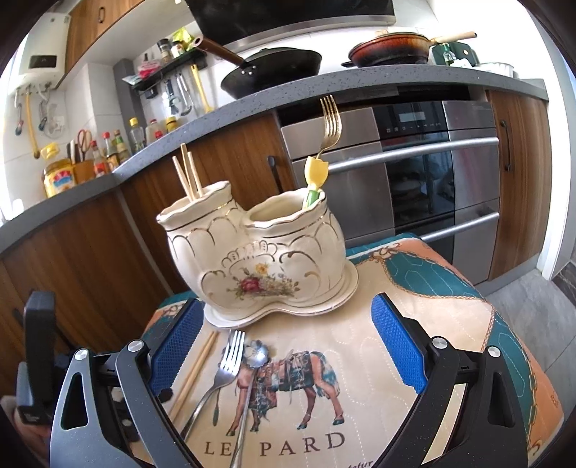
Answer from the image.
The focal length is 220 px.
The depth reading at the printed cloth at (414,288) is 0.206m.
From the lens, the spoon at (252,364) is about 0.190m away.
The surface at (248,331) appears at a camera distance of 0.230m.
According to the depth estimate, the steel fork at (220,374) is 0.184m from the camera.
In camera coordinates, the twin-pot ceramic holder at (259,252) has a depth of 0.191m.
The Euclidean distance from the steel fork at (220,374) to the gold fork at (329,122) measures 0.281m.
